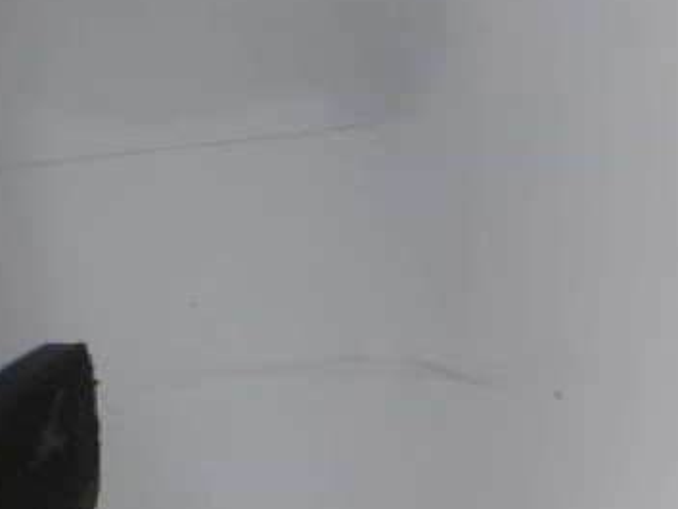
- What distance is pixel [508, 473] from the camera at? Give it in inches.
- 11.7 in
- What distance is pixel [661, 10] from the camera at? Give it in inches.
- 11.3 in
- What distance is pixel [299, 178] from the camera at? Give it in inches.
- 12.1 in
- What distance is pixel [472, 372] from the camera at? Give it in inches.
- 11.8 in
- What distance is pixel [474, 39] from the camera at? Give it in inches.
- 11.7 in
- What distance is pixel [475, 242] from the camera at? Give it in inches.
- 11.7 in
